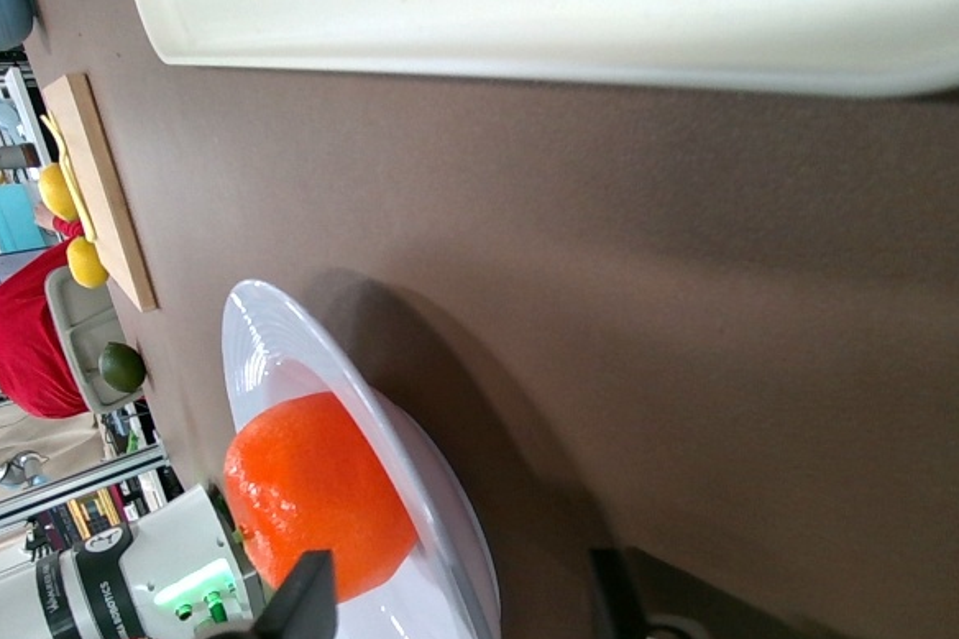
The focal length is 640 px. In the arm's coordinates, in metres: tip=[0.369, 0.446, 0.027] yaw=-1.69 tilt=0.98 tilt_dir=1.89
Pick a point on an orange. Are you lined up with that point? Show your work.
Orange: pixel (309, 490)
Going straight down, the gripper lands at: (540, 528)
Error right in the picture ~ -0.054 m
Error up in the picture ~ 0.001 m
Picture right, in the arm's axes = (cos(yaw), sin(yaw)) = (cos(-1.69), sin(-1.69)) = (-0.119, -0.993)
Picture up, in the arm's axes = (-sin(yaw), cos(yaw)) = (0.993, -0.119)
Move = error right * picture right + error up * picture up = -0.054 * (-0.119, -0.993) + 0.001 * (0.993, -0.119) = (0.007, 0.054) m
Target = tip + move = (0.369, 0.446) + (0.007, 0.054) = (0.376, 0.500) m
Distance to move = sqrt(0.007**2 + 0.054**2) = 0.054 m
Lined up (within 0.02 m)? 0.054 >= 0.02, so no
